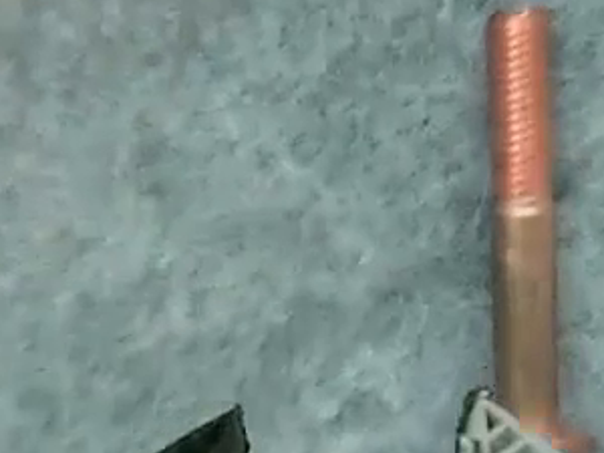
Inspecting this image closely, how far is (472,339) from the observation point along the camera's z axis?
0.15m

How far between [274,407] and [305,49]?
59mm

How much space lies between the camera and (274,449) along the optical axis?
0.15 metres

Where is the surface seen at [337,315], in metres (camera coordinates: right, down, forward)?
(0.006, 0.015, 0.149)

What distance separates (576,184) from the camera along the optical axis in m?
0.14

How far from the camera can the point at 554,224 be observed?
14.2 cm

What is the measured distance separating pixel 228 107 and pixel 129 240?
0.03 m

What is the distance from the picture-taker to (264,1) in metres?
0.14

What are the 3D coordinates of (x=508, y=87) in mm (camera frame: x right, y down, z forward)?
(31, -21, 139)

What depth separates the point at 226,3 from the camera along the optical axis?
0.473 feet

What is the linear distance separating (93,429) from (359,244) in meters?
0.06

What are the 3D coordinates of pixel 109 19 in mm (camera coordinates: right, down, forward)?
(-30, -32, 145)

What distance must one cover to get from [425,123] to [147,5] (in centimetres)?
4.7

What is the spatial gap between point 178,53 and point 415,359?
2.45 inches

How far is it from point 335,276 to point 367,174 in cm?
1.7

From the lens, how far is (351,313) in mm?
149

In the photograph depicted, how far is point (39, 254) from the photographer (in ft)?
0.49

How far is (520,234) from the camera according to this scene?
0.457 ft
